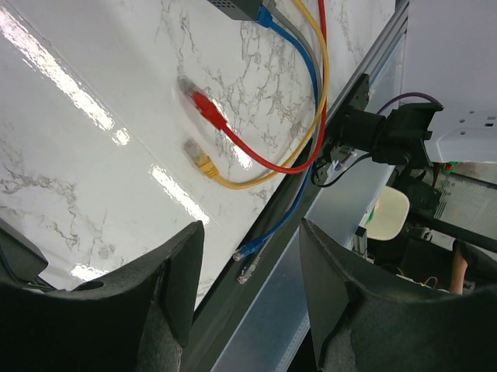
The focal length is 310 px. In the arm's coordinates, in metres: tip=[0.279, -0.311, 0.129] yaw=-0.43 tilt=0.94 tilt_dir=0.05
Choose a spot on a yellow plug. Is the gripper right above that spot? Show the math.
Yellow plug: at (199, 156)
Spot straight below the gripper: (118, 161)
Gap right in the picture ≈ 0.077 m
Gap up in the picture ≈ -0.022 m
Picture right, in the arm's axes = (cos(yaw), sin(yaw)) = (cos(-0.43), sin(-0.43)) = (0.909, -0.417)
Picture up, in the arm's axes = (-sin(yaw), cos(yaw)) = (0.417, 0.909)
Move = gap right × picture right + gap up × picture up = 0.077 × (0.909, -0.417) + (-0.022) × (0.417, 0.909) = (0.061, -0.052) m
Goal = tip + move = (0.279, -0.311) + (0.061, -0.052) = (0.340, -0.363) m
Distance to move = √(0.061² + (-0.052)²) = 0.080 m
Lined up (within 0.02 m)? 0.080 ≥ 0.02, so no
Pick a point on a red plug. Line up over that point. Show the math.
Red plug: at (204, 105)
Spot straight below the gripper: (118, 161)
Gap right in the picture ≈ 0.081 m
Gap up in the picture ≈ 0.026 m
Picture right, in the arm's axes = (cos(yaw), sin(yaw)) = (cos(-0.43), sin(-0.43)) = (0.909, -0.417)
Picture up, in the arm's axes = (-sin(yaw), cos(yaw)) = (0.417, 0.909)
Move = gap right × picture right + gap up × picture up = 0.081 × (0.909, -0.417) + 0.026 × (0.417, 0.909) = (0.084, -0.010) m
Goal = tip + move = (0.279, -0.311) + (0.084, -0.010) = (0.363, -0.321) m
Distance to move = √(0.084² + (-0.010)²) = 0.085 m
Lined up before moving (within 0.02 m)? 0.085 ≥ 0.02, so no
